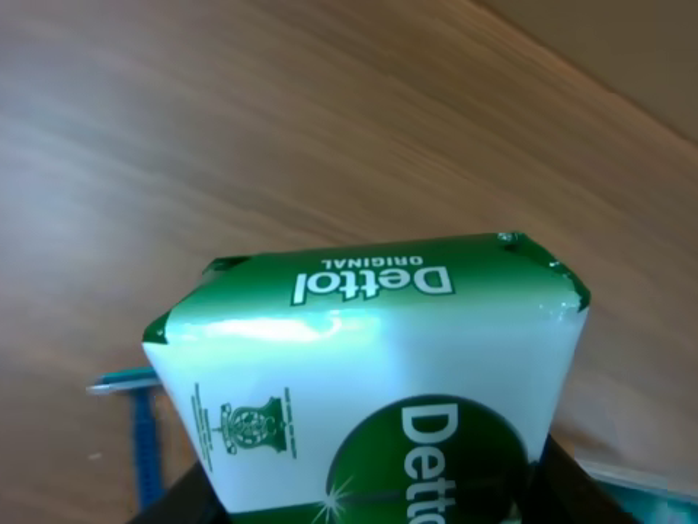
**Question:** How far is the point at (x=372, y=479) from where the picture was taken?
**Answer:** Approximately 6 cm

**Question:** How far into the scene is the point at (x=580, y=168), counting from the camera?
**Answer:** Approximately 38 cm

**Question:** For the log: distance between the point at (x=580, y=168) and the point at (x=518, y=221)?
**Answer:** Approximately 8 cm

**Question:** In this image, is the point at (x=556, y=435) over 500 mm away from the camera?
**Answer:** No

